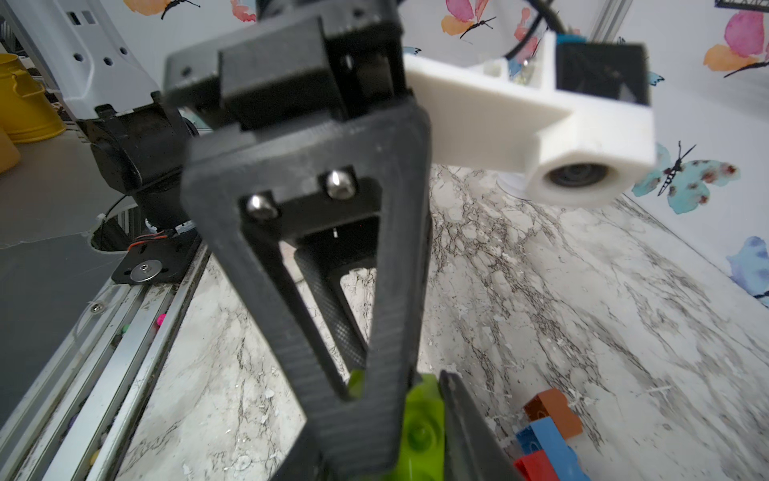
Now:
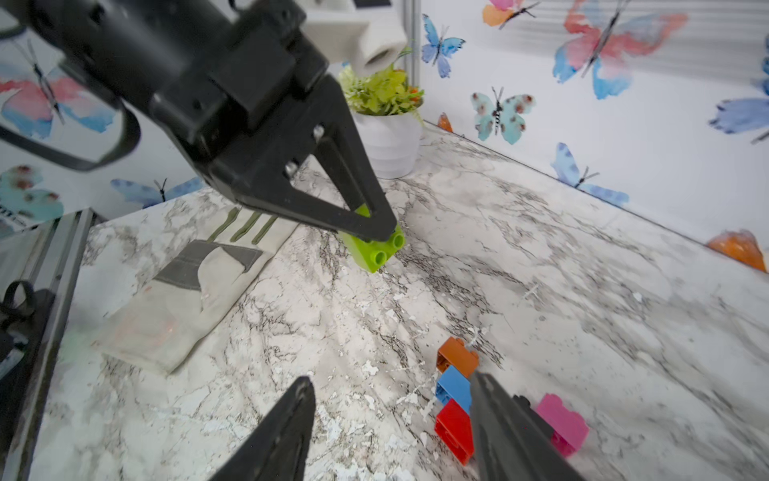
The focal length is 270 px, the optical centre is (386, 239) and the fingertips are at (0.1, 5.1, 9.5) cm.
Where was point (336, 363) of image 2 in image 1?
[423, 349]
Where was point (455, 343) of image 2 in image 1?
[560, 397]
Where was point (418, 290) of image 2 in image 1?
[521, 322]
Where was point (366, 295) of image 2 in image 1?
[466, 300]
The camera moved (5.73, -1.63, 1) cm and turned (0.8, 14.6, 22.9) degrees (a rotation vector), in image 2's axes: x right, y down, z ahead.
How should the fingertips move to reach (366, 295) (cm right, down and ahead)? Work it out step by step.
Match in image 1: (466, 300)
Lens distortion: small
With the camera's turn undone = (466, 300) rotated by (-0.8, -14.6, -22.9) degrees = (414, 280)
Shift in x = 414 - 366 = 48 px
Pixels from centre = 414 - 386 = 28 px
Depth = (focal length * move right - pixels from centre * move ahead) / shift = (270 * 5.73 - 28 * 1) / 48 = (1547.1 - 28) / 48 = 1519.1 / 48 = 31.6 cm
Right of the camera ≈ -2.3 cm
Down from the camera ≈ 6.2 cm
From the fingertips = (right, down, depth) - fingertips = (-2.3, 6.2, 31.6) - (0.1, 5.1, 9.5) = (-2.4, 1.1, 22.1) cm
Is that point where the fingertips would close? no
